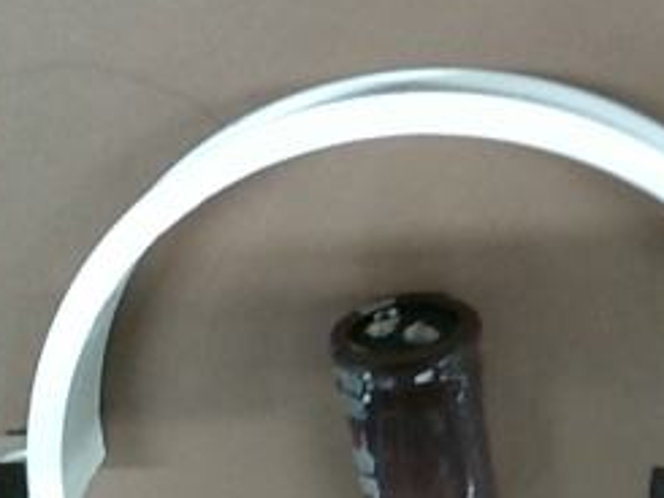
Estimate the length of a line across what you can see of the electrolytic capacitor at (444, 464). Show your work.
Actual span: about 2.6 cm
Endpoints: (358, 476), (492, 458)
Span in pixels = sqrt((492 - 358)^2 + (476 - 458)^2) = 135 px
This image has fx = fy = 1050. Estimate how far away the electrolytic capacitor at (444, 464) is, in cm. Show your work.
Distance = focal length * actual span / span in pixels = 1050 * 2.6 / 135 = 20.2 cm
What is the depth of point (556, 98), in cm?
19.5
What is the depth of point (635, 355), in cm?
21.4
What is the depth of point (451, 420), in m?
0.194
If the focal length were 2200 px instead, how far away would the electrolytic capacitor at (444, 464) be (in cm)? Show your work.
Distance = focal length * actual span / span in pixels = 2200 * 2.6 / 135 = 42.4 cm
